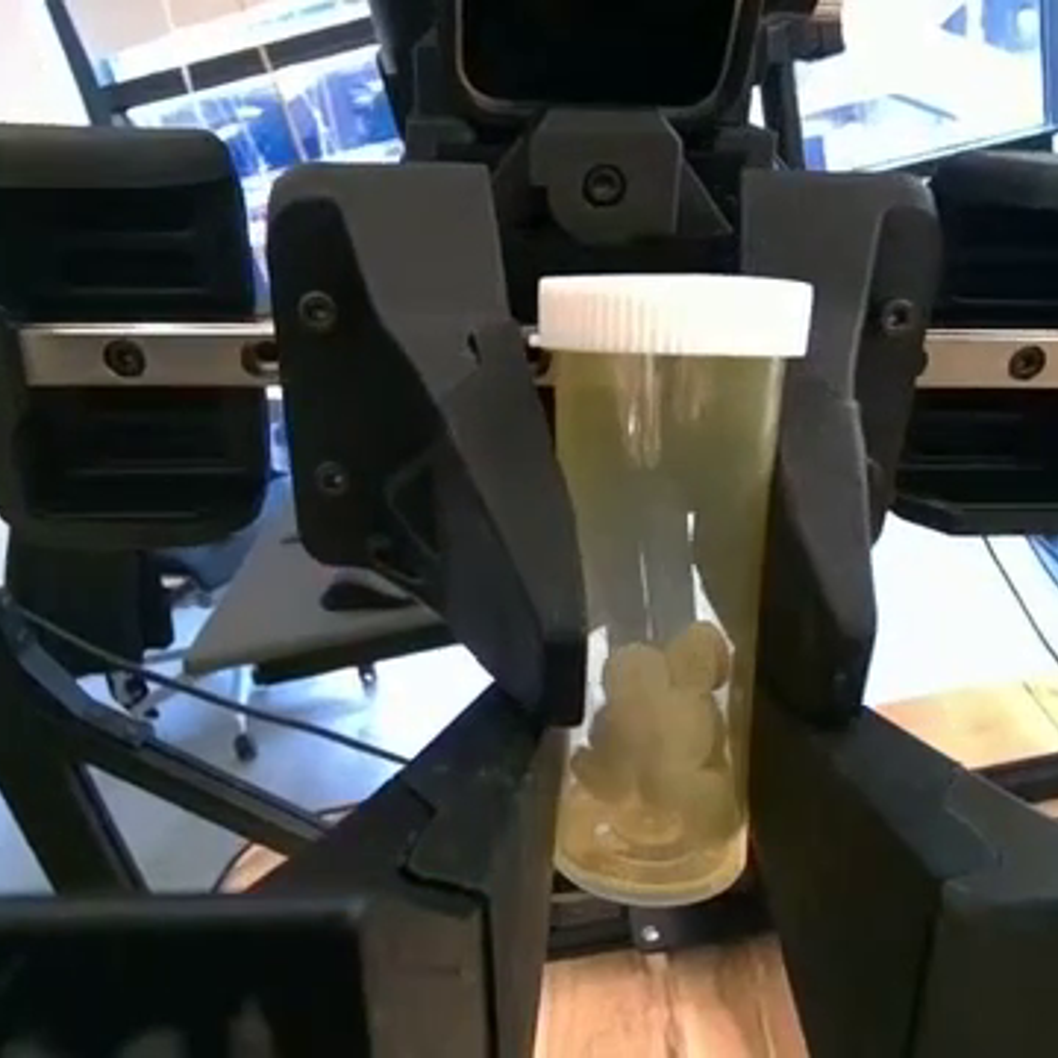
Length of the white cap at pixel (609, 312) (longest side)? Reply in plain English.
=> At full length, the white cap at pixel (609, 312) measures close to 26 millimeters.
